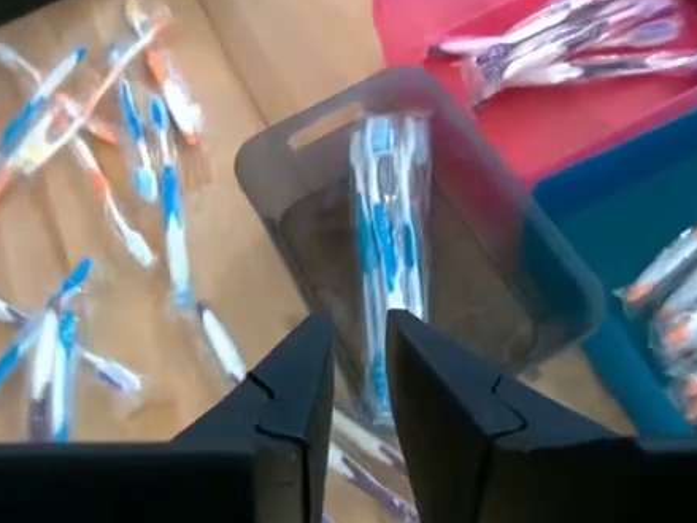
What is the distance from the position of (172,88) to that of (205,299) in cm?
19.1

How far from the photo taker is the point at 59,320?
1.134 feet

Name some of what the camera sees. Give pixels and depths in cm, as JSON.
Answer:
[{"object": "grey bin", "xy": [451, 269], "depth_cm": 35.7}]

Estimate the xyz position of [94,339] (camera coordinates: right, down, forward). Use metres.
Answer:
(-0.178, 0.055, 0.353)

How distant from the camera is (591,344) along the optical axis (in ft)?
1.018

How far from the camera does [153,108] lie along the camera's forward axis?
421mm

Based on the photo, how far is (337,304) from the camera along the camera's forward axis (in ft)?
1.157

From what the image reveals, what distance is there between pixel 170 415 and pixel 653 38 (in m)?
0.441

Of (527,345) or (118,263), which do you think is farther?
(118,263)

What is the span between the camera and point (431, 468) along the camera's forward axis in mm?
80

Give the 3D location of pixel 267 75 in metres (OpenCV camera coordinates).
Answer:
(-0.069, -0.158, 0.432)

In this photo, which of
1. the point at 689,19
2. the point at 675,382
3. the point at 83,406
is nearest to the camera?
the point at 675,382

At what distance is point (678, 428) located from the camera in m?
0.260

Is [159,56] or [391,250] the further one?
[159,56]

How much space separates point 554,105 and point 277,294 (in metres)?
0.252

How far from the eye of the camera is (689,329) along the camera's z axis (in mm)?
314

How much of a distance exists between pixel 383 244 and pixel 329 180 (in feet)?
0.270

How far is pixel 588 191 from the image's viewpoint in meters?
0.345
